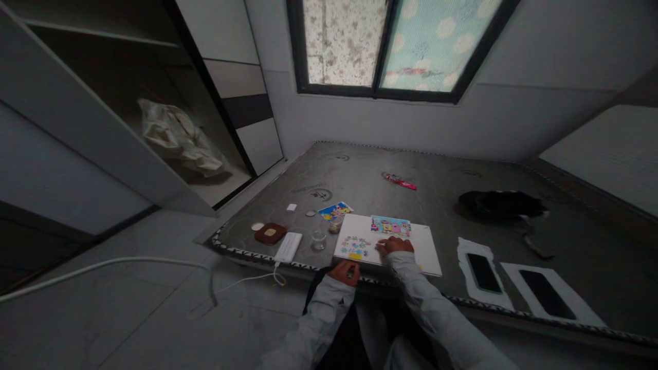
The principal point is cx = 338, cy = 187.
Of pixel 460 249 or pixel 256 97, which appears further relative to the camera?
pixel 256 97

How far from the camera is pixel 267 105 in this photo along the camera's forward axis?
55.54 inches

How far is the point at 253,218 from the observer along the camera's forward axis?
776 mm

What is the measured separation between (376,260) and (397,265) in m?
0.114

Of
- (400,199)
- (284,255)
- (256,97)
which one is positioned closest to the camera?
(284,255)

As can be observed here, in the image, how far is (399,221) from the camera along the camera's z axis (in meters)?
0.656

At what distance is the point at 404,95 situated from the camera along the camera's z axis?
4.288ft

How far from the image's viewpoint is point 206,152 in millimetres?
1158

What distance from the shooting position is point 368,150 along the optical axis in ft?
5.065

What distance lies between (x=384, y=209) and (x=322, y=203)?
0.348 m

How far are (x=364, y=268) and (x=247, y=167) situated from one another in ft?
4.915

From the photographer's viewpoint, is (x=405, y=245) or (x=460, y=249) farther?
(x=460, y=249)

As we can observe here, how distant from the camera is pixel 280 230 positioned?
712mm

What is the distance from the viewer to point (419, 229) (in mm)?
636

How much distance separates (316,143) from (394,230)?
1.301 meters

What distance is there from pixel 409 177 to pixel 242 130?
53.12 inches

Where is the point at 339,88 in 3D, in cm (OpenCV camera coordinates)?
(0.6, -113.0, 136.7)

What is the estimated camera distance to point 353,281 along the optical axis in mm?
427

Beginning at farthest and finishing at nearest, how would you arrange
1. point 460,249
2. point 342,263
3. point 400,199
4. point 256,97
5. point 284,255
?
point 256,97
point 400,199
point 460,249
point 284,255
point 342,263

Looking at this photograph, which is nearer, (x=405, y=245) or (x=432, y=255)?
(x=405, y=245)

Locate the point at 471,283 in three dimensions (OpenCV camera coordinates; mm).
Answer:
(490, 472, 590)

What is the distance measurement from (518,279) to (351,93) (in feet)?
5.930

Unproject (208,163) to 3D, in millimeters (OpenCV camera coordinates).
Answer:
(-1018, -250, 1238)
